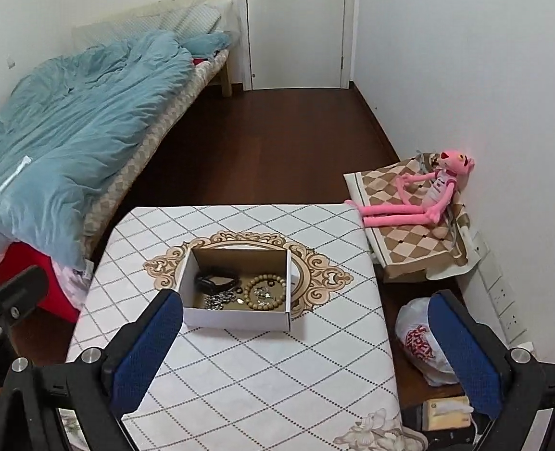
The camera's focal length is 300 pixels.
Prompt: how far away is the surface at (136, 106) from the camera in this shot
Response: Around 93.4 centimeters.

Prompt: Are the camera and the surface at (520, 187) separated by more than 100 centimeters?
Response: No.

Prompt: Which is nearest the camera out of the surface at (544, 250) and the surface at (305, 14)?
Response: The surface at (544, 250).

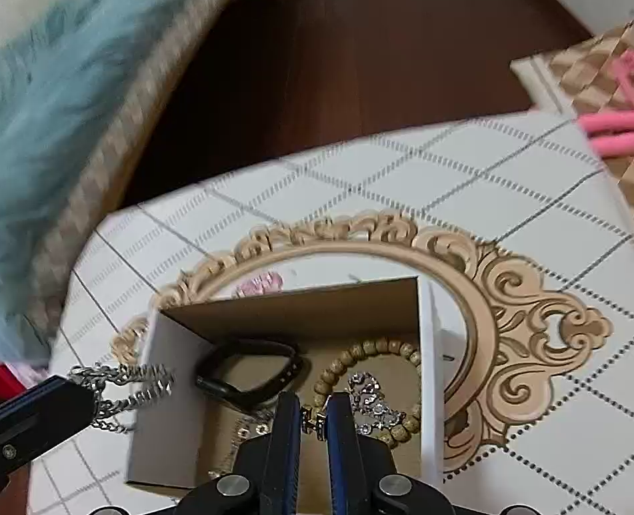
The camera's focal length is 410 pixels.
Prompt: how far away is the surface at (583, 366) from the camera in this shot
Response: Around 20.7 centimeters.

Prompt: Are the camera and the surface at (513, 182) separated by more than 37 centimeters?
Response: No.

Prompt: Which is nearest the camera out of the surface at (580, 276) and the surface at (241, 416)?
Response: The surface at (580, 276).

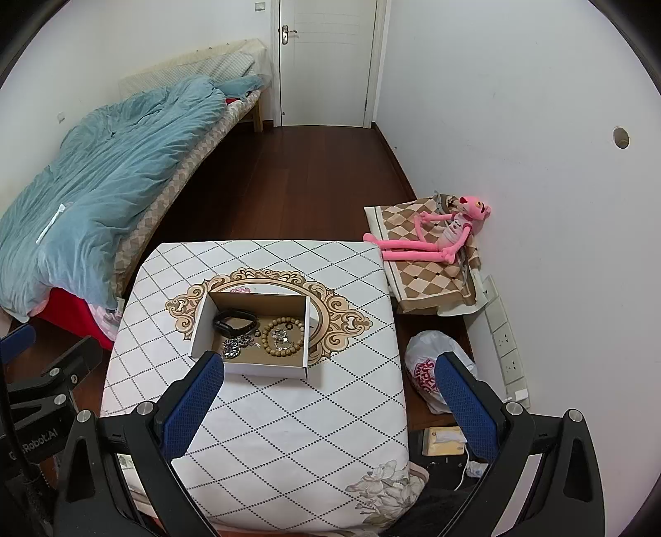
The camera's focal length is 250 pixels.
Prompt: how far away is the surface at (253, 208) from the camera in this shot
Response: Around 134.2 centimeters.

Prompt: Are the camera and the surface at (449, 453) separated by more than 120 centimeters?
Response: No.

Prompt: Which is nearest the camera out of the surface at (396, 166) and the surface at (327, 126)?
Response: The surface at (396, 166).

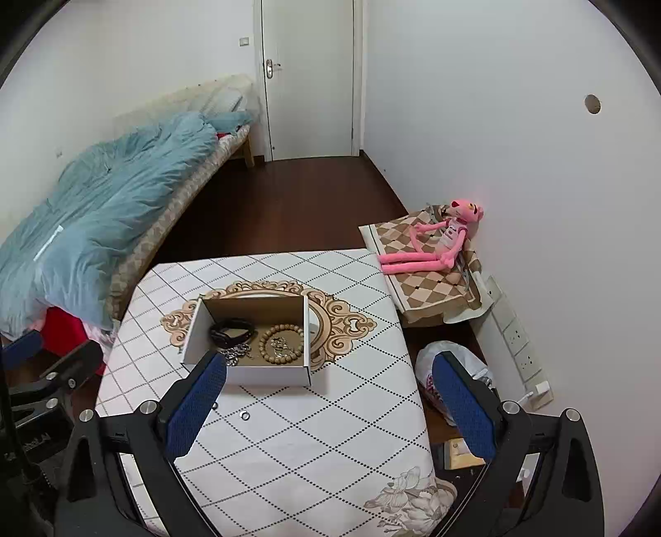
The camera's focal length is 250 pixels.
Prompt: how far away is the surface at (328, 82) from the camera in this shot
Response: Around 178.3 centimeters.

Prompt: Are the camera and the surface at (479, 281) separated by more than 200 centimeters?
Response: No.

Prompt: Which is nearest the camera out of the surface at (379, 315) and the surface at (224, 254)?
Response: The surface at (379, 315).

